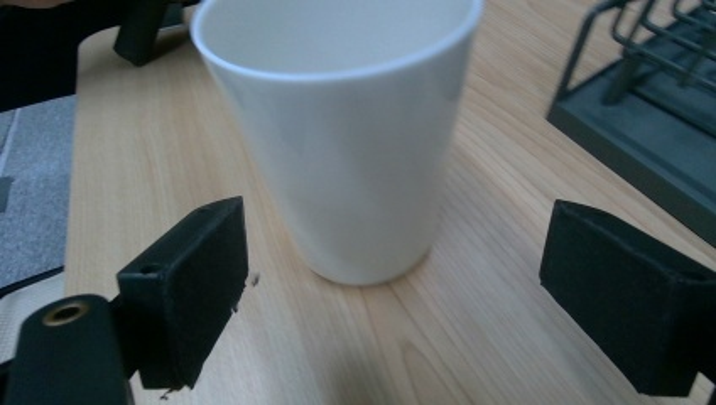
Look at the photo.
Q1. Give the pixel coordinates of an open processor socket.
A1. not found

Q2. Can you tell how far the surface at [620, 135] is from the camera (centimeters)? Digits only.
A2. 17.6

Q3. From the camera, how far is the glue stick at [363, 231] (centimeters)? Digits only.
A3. not in the image

